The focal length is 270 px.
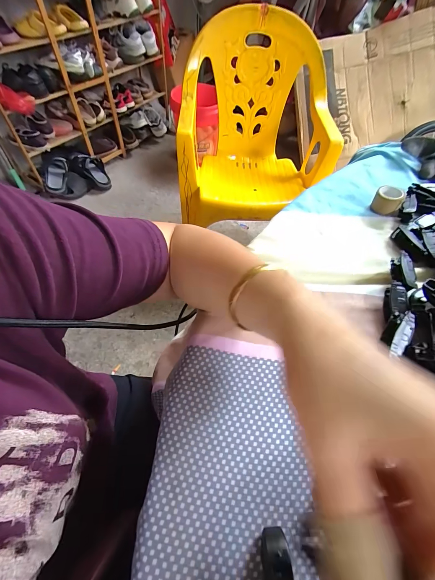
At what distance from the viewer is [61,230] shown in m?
0.19

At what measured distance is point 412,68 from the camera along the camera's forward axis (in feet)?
5.27

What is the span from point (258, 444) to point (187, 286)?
0.14 meters

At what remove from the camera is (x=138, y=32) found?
166.4cm

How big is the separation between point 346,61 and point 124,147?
1.50 metres

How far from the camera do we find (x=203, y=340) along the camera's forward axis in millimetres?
258

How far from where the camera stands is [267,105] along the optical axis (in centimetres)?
116.6

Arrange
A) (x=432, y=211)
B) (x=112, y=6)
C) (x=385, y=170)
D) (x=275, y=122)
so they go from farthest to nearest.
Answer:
(x=112, y=6) > (x=275, y=122) > (x=385, y=170) > (x=432, y=211)

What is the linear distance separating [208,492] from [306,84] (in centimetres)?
216.4

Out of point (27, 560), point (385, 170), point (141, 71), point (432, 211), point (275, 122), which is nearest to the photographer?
point (27, 560)

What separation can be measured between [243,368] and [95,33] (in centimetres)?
198.2

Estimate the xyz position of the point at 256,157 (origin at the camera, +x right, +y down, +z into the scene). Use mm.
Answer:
(178, -602, 1235)

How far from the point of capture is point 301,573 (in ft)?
0.57

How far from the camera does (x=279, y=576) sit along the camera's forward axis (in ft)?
0.54

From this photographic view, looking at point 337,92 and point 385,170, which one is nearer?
point 385,170

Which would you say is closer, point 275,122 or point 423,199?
point 423,199

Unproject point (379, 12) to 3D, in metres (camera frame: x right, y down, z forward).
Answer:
(1.041, -1.776, 1.739)

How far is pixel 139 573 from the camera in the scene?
17.3cm

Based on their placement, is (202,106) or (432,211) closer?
(432,211)

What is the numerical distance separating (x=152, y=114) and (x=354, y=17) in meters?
1.42

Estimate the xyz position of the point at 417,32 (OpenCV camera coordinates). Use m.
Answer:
(1.144, -1.475, 1.555)

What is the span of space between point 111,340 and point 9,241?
3.343ft

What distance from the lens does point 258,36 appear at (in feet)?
3.39
